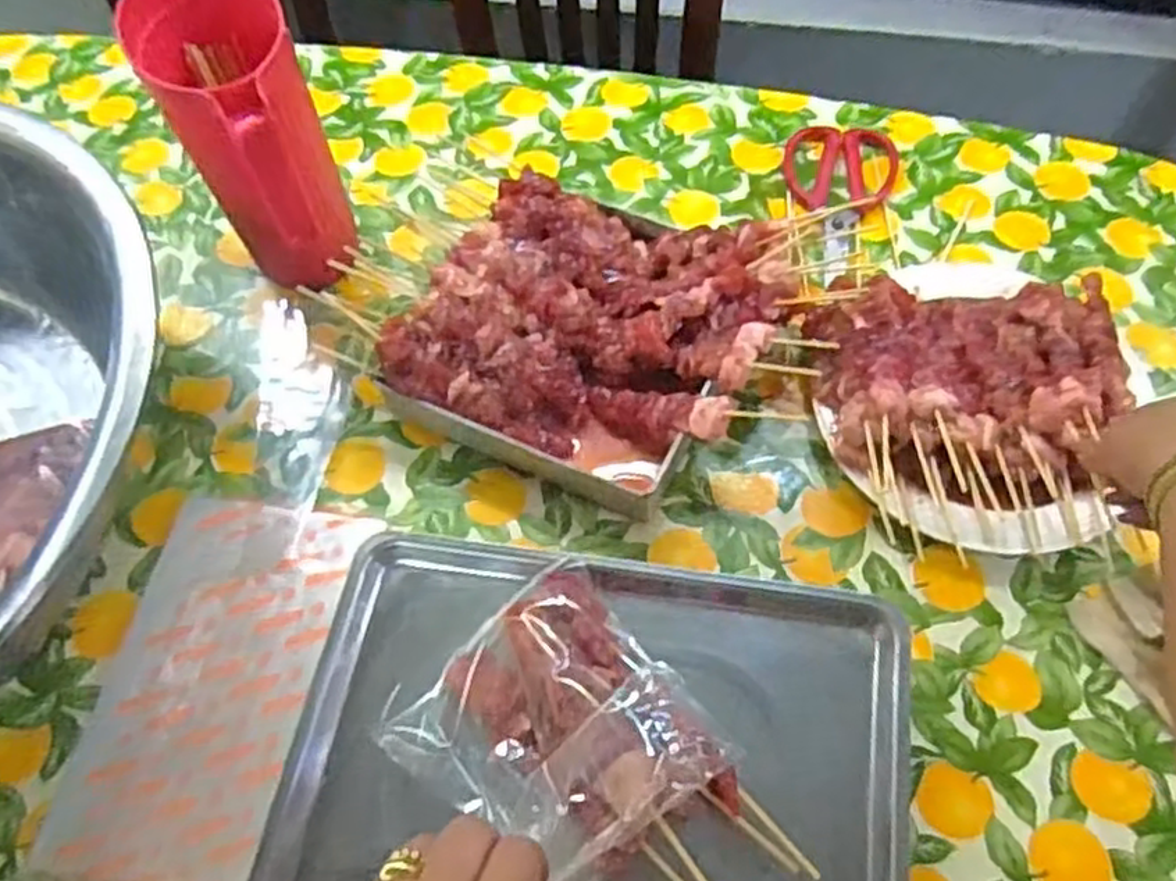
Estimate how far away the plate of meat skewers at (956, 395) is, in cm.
67.9
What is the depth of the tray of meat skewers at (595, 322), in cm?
72.8
